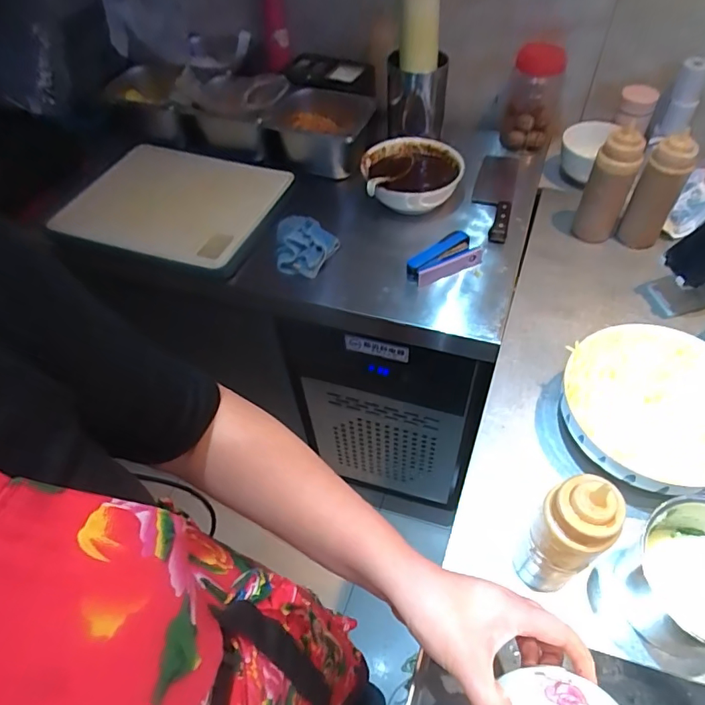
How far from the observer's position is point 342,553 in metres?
0.334

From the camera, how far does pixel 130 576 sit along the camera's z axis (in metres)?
0.208

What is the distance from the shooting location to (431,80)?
3.153ft

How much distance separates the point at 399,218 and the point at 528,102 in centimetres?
36.3

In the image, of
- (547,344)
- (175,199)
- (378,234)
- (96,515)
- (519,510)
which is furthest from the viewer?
(175,199)

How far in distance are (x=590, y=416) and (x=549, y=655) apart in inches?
12.20

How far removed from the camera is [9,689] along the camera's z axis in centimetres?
16.1

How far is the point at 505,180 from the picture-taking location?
1.071 meters

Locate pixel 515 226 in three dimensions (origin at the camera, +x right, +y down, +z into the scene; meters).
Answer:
(0.291, -0.216, 0.883)

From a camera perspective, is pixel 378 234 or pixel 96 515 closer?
pixel 96 515

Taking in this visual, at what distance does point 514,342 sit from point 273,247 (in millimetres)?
409

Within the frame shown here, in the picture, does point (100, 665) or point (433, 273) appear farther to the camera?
point (433, 273)

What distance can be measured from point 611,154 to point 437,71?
13.51 inches

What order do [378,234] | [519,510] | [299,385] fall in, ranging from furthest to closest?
1. [299,385]
2. [378,234]
3. [519,510]

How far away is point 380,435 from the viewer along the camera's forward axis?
1.041 m

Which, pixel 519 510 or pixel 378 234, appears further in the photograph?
pixel 378 234

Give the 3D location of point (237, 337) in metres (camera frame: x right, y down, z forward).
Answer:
(-0.201, -0.021, 0.911)

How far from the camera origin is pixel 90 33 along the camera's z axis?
3.656 ft

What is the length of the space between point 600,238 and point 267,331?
61.2 cm

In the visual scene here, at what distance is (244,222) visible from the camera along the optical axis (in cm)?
110.2

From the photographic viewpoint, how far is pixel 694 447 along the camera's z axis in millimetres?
492

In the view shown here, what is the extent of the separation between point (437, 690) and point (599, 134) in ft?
3.289

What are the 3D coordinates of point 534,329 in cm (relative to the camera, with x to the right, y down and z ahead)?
(28.0, -3.2, 73.8)
